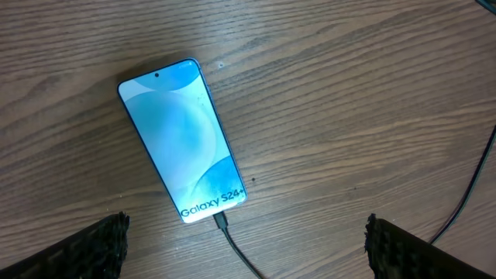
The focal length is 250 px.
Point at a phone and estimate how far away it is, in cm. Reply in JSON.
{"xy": [166, 98], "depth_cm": 22.6}
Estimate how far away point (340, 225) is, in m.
0.328
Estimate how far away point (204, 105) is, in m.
0.235
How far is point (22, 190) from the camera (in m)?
0.234
